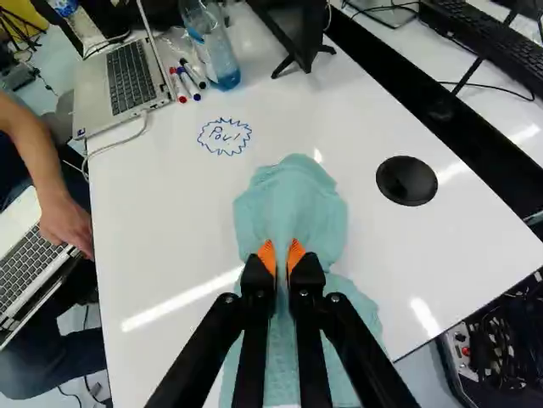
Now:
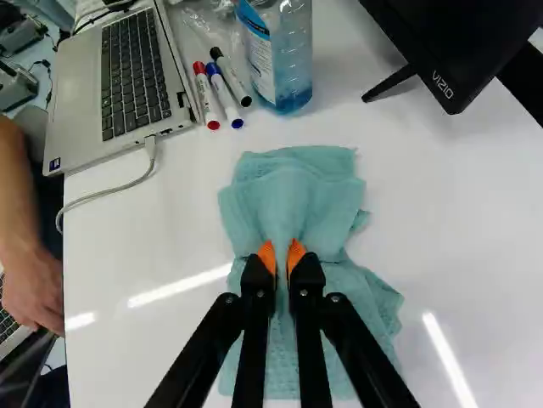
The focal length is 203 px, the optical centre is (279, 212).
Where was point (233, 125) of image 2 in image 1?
[194, 98]
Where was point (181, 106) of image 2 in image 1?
[162, 91]
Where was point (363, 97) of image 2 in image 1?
[271, 76]
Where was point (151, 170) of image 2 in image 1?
[145, 128]
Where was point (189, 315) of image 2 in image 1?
[171, 193]
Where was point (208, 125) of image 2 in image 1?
[179, 99]
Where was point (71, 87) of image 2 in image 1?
[88, 89]
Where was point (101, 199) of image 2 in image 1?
[113, 147]
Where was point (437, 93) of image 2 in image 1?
[300, 64]
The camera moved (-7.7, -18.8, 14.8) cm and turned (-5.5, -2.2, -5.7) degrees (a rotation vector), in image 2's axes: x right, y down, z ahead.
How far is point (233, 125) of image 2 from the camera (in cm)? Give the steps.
Same point in image 1: (194, 98)
Lens distortion: small
Without the rotation = (194, 98) rotated by (5.5, 2.2, 5.7) degrees = (211, 65)
Parallax in y = 65 - 125 = -60 px
Pixels from centre = 65 - 212 = -147 px
Depth = (focal length * move down - pixels from centre * move ahead) / parallax = (203 * (-18.8) - (-147) * 14.8) / (-60) = (-3816.4 - (-2175.6)) / (-60) = -1640.8 / (-60) = 27.3 cm
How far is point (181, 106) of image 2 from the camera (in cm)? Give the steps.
Same point in image 1: (162, 91)
Lens distortion: small
Without the rotation = (162, 91) rotated by (5.5, 2.2, 5.7) degrees = (179, 54)
Parallax in y = 54 - 106 = -52 px
Pixels from centre = 54 - 212 = -158 px
Depth = (focal length * move down - pixels from centre * move ahead) / parallax = (203 * (-18.8) - (-158) * 14.8) / (-52) = (-3816.4 - (-2338.4)) / (-52) = -1478 / (-52) = 28.4 cm
